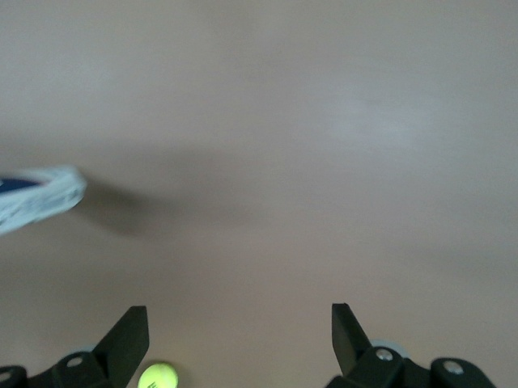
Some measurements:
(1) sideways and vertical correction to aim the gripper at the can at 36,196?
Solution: 26.1 cm to the left / 3.3 cm up.
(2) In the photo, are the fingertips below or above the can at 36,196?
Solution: Below.
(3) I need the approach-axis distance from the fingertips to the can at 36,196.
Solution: Roughly 22.3 cm.
